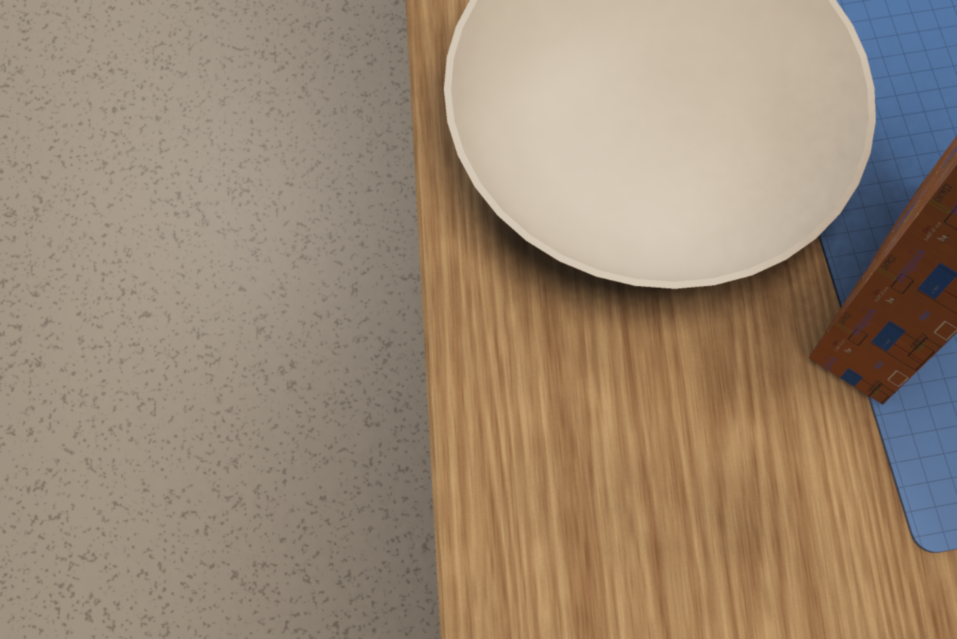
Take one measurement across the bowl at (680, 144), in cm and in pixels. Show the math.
Actual span: about 17.8 cm
Edge pixels: (454, 144), (871, 144)
Span in pixels = 871 - 454 = 417 px
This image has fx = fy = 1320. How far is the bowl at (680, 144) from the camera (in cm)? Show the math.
Distance = focal length * actual span / span in pixels = 1320 * 17.8 / 417 = 56.3 cm
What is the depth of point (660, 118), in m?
0.606
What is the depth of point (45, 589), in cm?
117.4
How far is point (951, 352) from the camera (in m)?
0.572
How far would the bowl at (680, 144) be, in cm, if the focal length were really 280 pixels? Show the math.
Distance = focal length * actual span / span in pixels = 280 * 17.8 / 417 = 12.0 cm
